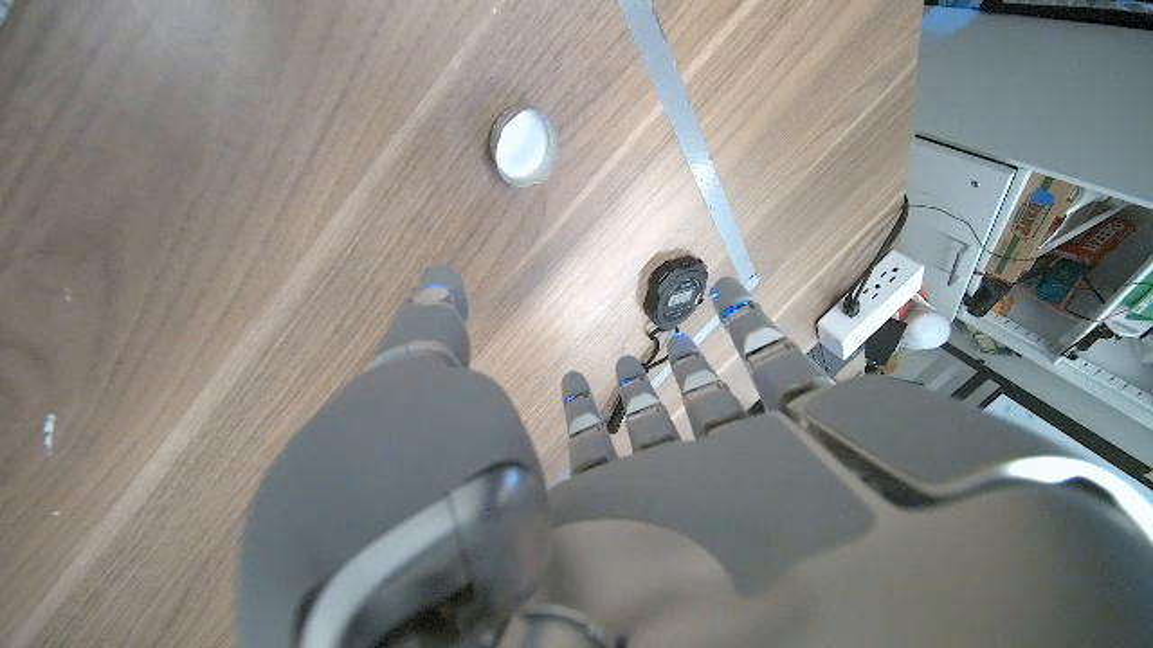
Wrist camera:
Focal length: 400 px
Width of the small silver bottle cap greater than 2 cm? (yes/no)
Yes
which is deeper the small silver bottle cap or the black stopwatch
The black stopwatch, I'd say.
